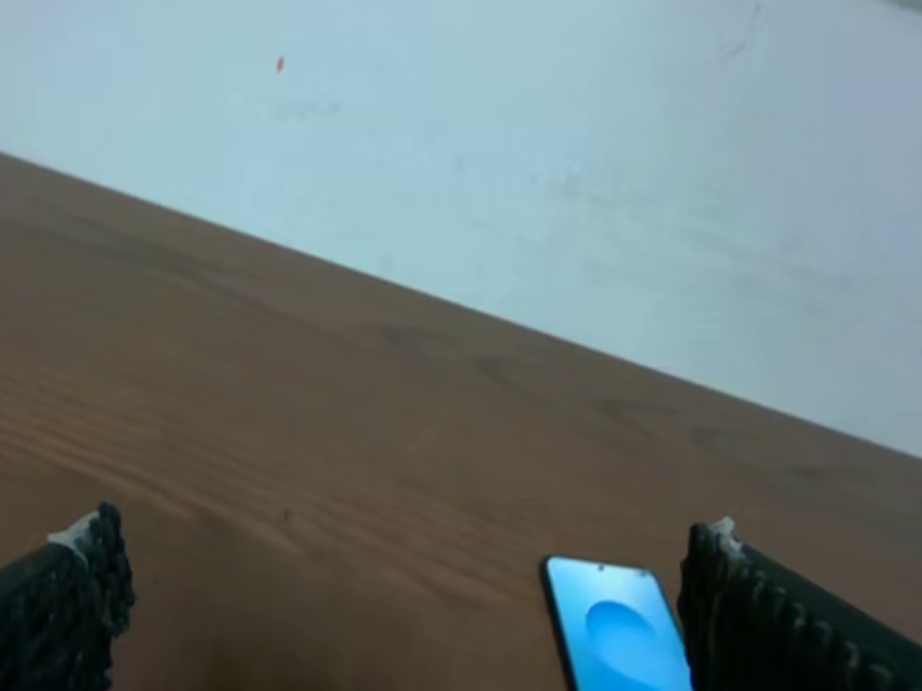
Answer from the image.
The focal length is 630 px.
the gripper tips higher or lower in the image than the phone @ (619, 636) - higher
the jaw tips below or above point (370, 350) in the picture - below
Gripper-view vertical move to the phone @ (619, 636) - down
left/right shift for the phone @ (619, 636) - 11 centimetres to the right
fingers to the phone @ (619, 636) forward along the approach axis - 16 centimetres
